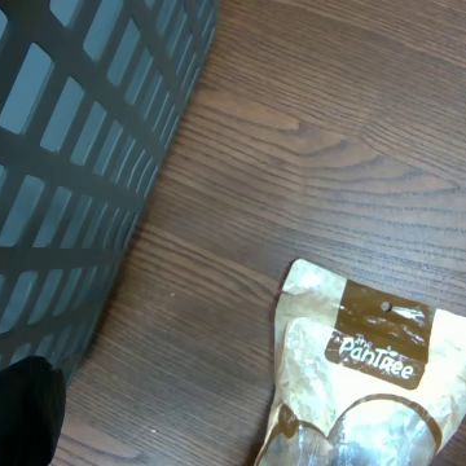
Q: Assuming grippers parked at each side edge of the image and the closer one picks things up, will the right gripper pick up the snack pouch?
A: yes
Q: Which gripper side, left or right, should face the snack pouch for a sideways push, as the camera sees it?
A: right
Q: Starting from the middle of the photo, should the arm slide left or right to touch the dark grey slatted basket at (17, 96)?
A: left
